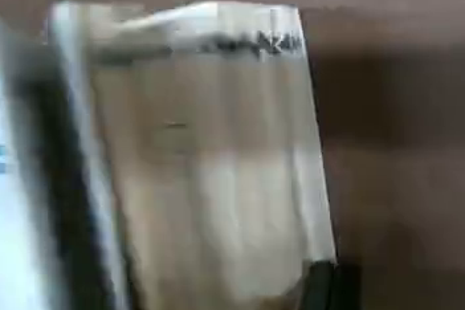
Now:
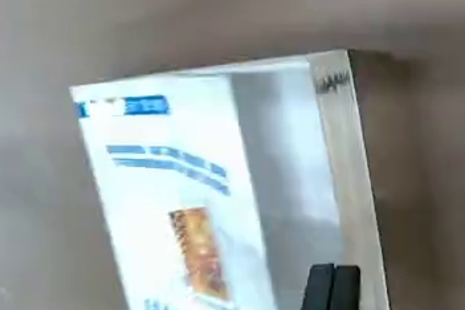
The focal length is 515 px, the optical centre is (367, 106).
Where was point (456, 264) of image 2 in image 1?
[447, 307]
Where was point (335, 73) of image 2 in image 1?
[284, 30]
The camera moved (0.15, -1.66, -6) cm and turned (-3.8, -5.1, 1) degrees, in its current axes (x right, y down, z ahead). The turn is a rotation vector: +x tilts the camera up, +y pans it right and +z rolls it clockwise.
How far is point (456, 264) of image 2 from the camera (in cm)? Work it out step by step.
In image 1: (447, 307)
Lens distortion: small
With the camera's turn undone = (447, 307) rotated by (3.8, 5.1, -1) degrees = (496, 270)
Shift in x = 496 - 456 = 40 px
Pixels from centre = 496 - 367 = 129 px
Depth = (focal length * move right - pixels from centre * move ahead) / shift = (515 * 0.15 - 129 * (-6)) / 40 = (77.25 - (-774)) / 40 = 851.25 / 40 = 21.3 cm
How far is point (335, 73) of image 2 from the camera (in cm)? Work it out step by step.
In image 1: (284, 30)
Lens distortion: small
With the camera's turn undone = (284, 30) rotated by (3.8, 5.1, -1) degrees = (328, -3)
Shift in y = -3 - 73 = -76 px
Pixels from centre = -3 - 106 = -109 px
Depth = (focal length * move down - pixels from centre * move ahead) / shift = (515 * (-1.66) - (-109) * (-6)) / (-76) = (-854.9 - 654) / (-76) = -1508.9 / (-76) = 19.9 cm
